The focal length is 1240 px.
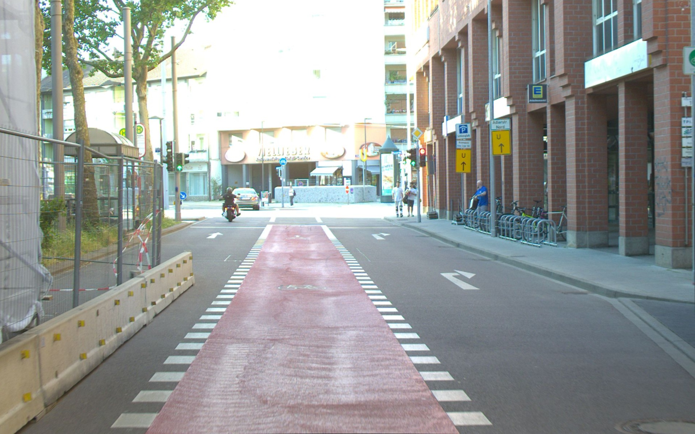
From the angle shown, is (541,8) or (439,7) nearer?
(541,8)

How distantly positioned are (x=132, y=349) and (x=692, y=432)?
5.89 meters

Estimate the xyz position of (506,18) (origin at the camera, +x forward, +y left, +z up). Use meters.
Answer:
(40.79, -5.31, 6.34)

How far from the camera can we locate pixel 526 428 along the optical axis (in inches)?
320

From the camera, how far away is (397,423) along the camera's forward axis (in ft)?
27.5

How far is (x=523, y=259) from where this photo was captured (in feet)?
87.5

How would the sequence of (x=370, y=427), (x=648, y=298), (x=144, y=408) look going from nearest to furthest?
(x=370, y=427)
(x=144, y=408)
(x=648, y=298)

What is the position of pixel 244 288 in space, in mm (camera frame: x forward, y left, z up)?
(19294, 1574, -1178)

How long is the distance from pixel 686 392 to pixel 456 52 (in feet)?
148

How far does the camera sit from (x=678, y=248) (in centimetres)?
2239

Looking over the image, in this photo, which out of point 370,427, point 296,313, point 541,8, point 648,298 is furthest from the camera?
point 541,8

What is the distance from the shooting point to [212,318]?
49.4 ft

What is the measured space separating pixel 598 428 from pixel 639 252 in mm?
18351

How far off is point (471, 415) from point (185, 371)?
117 inches

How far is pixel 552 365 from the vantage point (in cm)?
1120

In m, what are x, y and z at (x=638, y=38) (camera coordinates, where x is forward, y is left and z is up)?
(25.80, -6.10, 3.61)

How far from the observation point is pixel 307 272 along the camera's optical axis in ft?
75.3

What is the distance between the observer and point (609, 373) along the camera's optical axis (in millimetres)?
10540

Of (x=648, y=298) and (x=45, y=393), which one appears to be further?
(x=648, y=298)

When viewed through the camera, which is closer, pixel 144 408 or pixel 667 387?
pixel 144 408

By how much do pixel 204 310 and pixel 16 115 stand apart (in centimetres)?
489

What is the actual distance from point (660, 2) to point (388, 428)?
16015mm

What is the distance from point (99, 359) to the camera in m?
10.0
